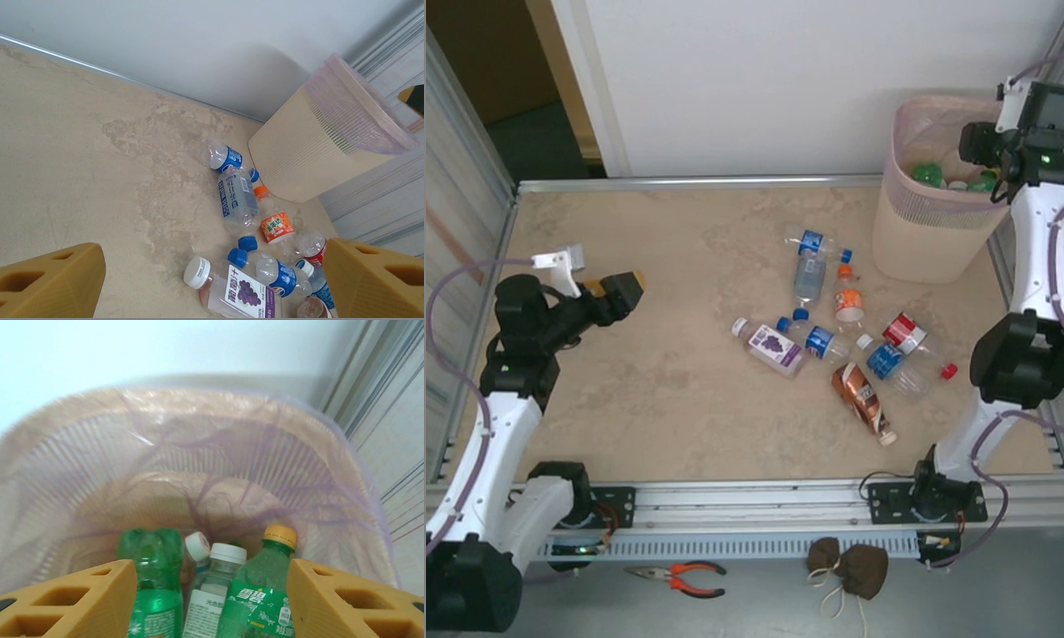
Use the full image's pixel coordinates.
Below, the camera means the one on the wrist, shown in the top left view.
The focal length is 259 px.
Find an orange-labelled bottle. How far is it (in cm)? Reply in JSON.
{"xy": [275, 227], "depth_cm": 49.9}
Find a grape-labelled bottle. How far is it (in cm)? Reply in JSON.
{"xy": [242, 297], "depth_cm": 35.7}
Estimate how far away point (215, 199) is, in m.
0.508
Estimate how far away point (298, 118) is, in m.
0.589
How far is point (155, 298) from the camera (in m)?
0.324
